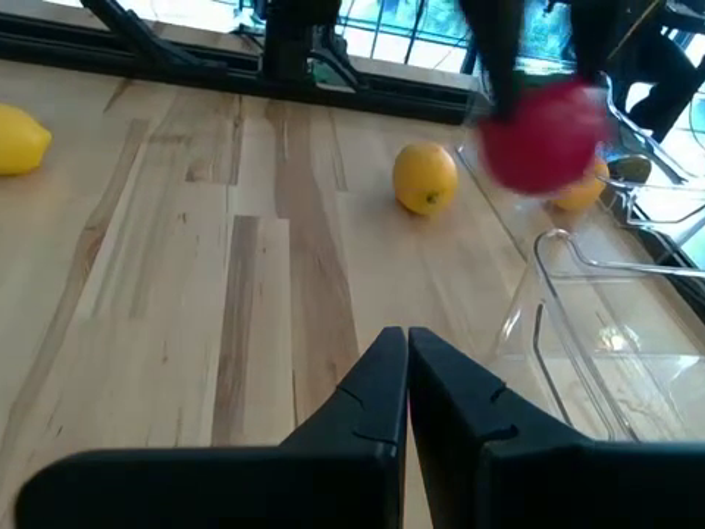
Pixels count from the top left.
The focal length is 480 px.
Input: What gripper opening do I need for the round yellow-orange lemon-shaped fruit at pixel (423, 169), in centimetres? Roughly is fine.
Output: 6cm
Input: Could you estimate how far the round yellow-orange lemon-shaped fruit at pixel (423, 169) is from the camera, in centimetres? Roughly is fine.
Output: 42cm
